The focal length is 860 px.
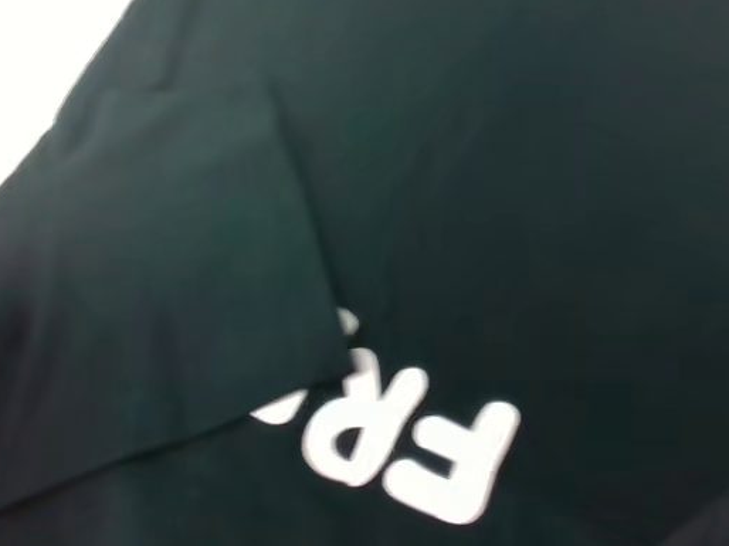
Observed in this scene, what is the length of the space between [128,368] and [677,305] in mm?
212

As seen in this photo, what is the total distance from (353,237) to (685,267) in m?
0.131

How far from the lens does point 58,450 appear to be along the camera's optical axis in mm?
336

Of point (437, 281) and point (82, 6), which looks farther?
point (82, 6)

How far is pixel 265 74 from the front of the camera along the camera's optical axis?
424 millimetres

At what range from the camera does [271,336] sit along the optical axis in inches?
13.40

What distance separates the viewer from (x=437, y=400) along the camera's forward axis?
30.9cm

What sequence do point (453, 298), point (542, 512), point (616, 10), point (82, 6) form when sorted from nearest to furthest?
point (542, 512)
point (453, 298)
point (616, 10)
point (82, 6)

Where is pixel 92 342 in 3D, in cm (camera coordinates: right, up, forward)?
(-11.1, -2.8, 35.9)

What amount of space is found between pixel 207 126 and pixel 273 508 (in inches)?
7.57

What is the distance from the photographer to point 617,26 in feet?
1.261

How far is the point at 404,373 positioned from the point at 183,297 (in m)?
0.103

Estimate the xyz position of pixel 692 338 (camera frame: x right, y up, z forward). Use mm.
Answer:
(115, -23, 297)

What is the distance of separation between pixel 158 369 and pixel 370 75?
0.168 meters

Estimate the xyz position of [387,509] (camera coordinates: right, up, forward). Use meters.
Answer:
(0.008, -0.080, 0.292)

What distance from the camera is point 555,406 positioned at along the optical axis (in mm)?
297

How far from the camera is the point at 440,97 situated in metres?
0.389

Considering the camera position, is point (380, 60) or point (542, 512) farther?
point (380, 60)

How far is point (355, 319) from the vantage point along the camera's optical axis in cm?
33.6

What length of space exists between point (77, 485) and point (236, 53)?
0.735ft

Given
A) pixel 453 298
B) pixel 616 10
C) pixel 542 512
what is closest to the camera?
pixel 542 512

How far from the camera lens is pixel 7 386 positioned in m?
0.357

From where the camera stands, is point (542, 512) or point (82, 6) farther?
point (82, 6)
